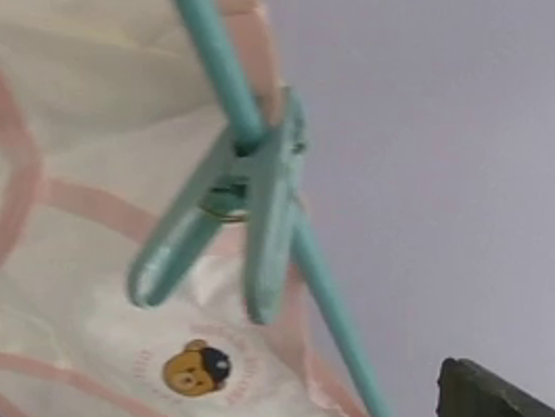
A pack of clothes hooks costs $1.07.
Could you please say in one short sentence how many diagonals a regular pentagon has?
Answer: A regular pentagon has five diagonals.
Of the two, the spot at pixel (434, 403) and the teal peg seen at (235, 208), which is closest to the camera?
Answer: the teal peg seen at (235, 208)
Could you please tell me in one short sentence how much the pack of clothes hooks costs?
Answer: The pack of clothes hooks costs $1.07.
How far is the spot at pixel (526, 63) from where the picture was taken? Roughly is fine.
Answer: about 62 cm
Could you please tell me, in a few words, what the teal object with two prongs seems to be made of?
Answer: Hard teal plastic
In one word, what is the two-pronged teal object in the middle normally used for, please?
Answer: Clipping
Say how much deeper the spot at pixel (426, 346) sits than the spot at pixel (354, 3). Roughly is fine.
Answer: about 18 cm
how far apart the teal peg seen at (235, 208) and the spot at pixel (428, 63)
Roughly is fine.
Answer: about 48 cm
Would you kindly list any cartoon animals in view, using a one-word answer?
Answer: Bear
